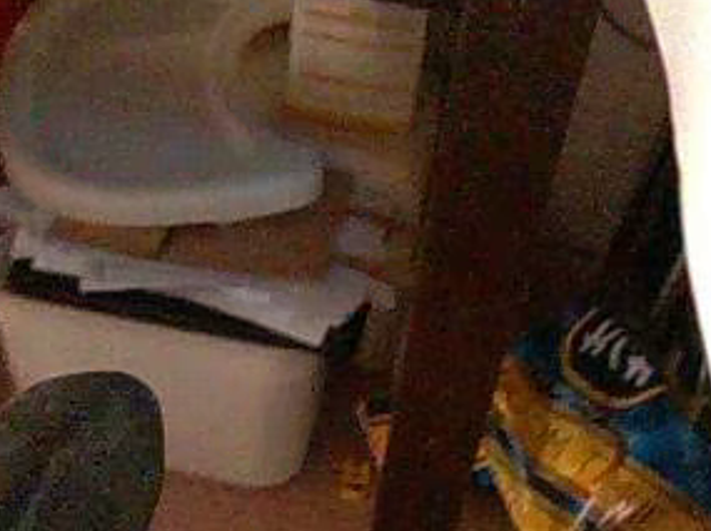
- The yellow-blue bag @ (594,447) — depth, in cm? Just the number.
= 81.1
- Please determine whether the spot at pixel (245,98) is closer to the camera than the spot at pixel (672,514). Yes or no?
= no
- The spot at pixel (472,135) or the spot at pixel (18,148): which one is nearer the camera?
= spot at pixel (472,135)
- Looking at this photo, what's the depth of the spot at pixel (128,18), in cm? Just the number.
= 106.4
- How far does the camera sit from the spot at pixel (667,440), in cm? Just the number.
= 79.8
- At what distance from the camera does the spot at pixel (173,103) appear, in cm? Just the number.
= 97.6
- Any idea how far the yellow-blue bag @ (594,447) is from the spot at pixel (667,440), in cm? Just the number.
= 5.9
